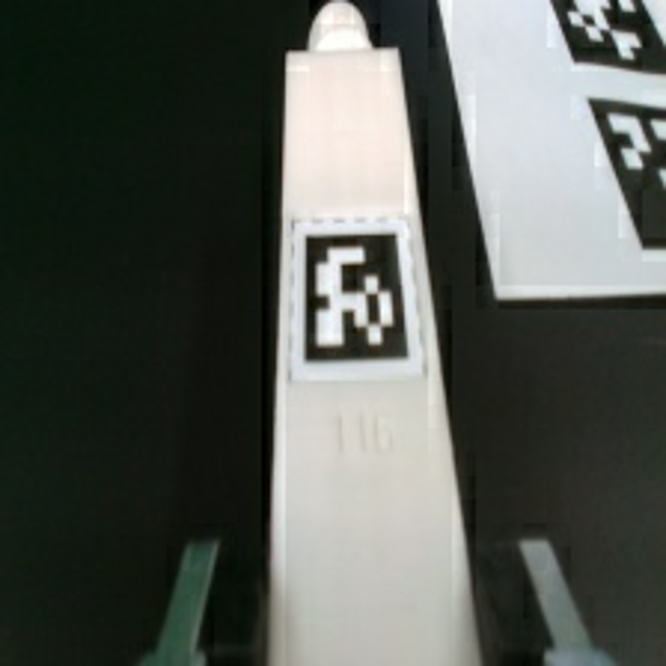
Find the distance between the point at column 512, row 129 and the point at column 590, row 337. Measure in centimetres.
5.9 cm
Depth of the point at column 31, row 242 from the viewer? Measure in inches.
5.7 in
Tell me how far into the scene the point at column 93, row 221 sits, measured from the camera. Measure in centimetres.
15.0 cm
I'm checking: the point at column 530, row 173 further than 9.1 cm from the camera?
yes
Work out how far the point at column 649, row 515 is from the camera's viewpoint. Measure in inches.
4.8 in
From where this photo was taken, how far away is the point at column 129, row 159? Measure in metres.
0.163 m
